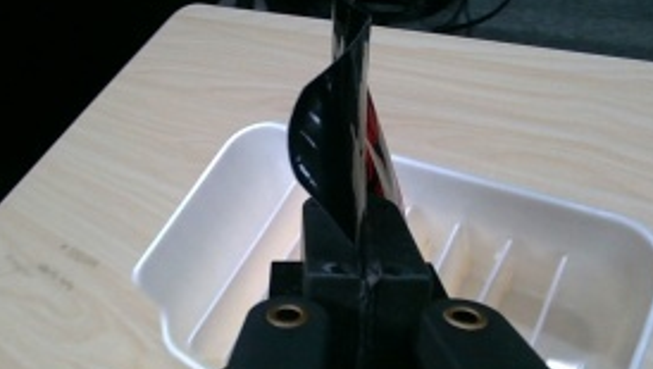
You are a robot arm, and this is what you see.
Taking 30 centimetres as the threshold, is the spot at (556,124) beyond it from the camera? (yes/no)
yes
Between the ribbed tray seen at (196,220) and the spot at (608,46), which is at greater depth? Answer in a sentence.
Comparing the ribbed tray seen at (196,220) with the spot at (608,46), the object at greater depth is the spot at (608,46).
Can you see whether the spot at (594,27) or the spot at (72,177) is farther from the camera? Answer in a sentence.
Comparing the spot at (594,27) with the spot at (72,177), the object at greater depth is the spot at (594,27).
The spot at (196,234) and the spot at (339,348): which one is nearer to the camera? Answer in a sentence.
Of the two, the spot at (196,234) and the spot at (339,348), the one nearest the camera is the spot at (339,348).
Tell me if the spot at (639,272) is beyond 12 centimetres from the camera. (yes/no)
yes
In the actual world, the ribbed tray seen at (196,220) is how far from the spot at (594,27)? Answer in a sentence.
The distance separating the ribbed tray seen at (196,220) and the spot at (594,27) is roughly 122.7 centimetres.
